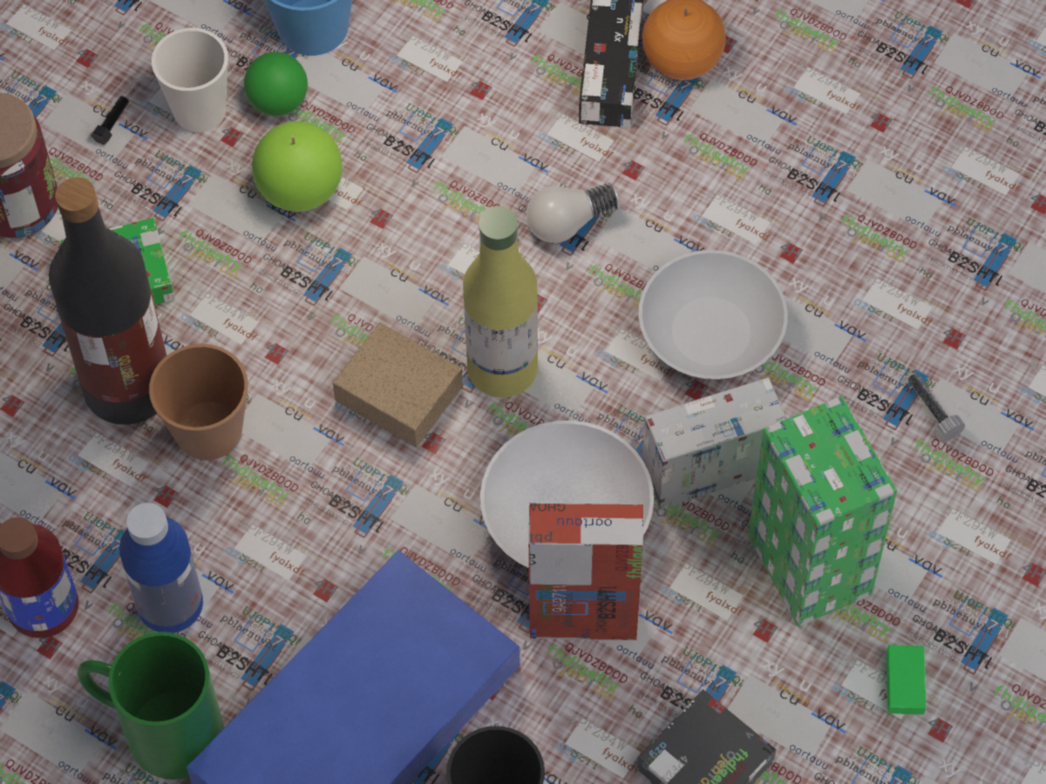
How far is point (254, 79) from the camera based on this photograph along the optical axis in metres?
2.486

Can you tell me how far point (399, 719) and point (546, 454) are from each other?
272 millimetres

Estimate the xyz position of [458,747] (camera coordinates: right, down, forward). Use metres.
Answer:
(-0.049, 0.269, 2.142)

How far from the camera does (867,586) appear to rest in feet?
7.471

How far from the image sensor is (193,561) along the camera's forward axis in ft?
7.331

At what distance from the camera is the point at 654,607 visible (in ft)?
7.531

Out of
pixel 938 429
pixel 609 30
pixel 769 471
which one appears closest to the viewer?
pixel 769 471

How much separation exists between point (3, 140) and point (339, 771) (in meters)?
0.609

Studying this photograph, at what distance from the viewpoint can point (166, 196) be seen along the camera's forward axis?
2.487 meters

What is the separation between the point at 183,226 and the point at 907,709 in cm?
75.6

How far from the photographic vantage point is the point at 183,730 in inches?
84.61

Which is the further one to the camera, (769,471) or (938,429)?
(938,429)

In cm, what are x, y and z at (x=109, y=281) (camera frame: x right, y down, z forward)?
(-32.1, -8.6, 220.1)

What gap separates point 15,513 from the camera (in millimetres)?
2341

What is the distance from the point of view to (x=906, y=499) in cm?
234.0

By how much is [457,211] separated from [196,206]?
229 millimetres

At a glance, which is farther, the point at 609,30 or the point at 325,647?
the point at 609,30
